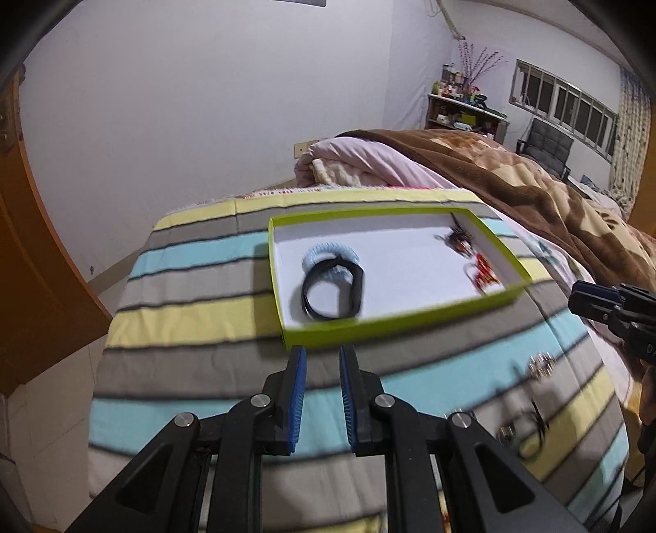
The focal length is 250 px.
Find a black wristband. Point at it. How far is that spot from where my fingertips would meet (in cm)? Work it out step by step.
Where the fingertips would meet: pixel (325, 352), depth ≈ 13.1 cm
Black wristband: pixel (322, 267), depth ≈ 23.0 cm
Forward = object depth - fingertip depth = 23.0 - 13.1 = 9.9 cm
Right of the fingertips ≈ -0.3 cm
Down from the fingertips ≈ -5.2 cm
Distance = √(forward² + right² + down²) = √(9.9² + (-0.3)² + (-5.2)²) = 11.2 cm
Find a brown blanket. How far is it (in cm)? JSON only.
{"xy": [470, 165], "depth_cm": 57.0}
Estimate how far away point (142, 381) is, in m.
0.163
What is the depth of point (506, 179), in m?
0.572
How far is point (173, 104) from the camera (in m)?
0.693
